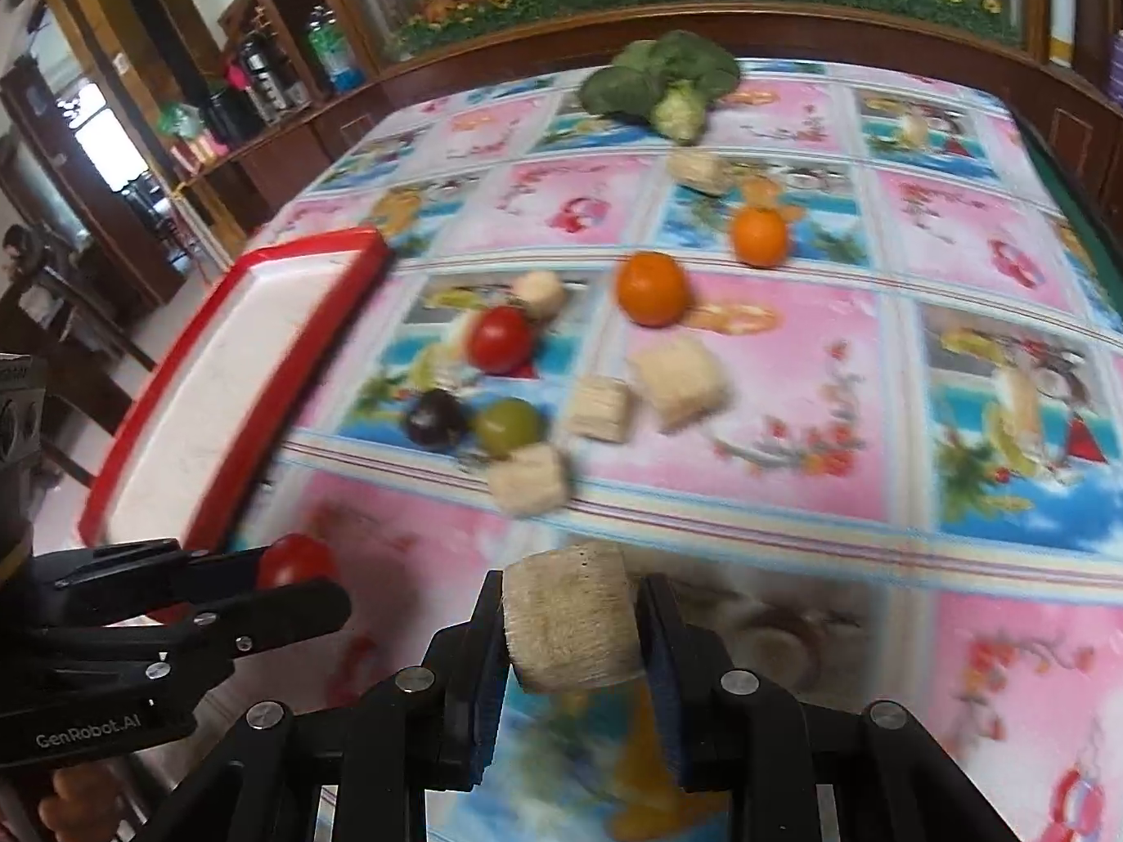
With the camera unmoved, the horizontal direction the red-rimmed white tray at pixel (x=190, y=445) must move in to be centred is right.
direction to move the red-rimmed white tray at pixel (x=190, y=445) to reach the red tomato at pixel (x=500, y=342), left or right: right
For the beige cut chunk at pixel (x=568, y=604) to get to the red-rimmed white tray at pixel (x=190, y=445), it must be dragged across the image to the left.
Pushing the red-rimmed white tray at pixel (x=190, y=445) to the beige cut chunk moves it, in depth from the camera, closer
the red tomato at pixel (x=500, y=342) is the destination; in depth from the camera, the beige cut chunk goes farther
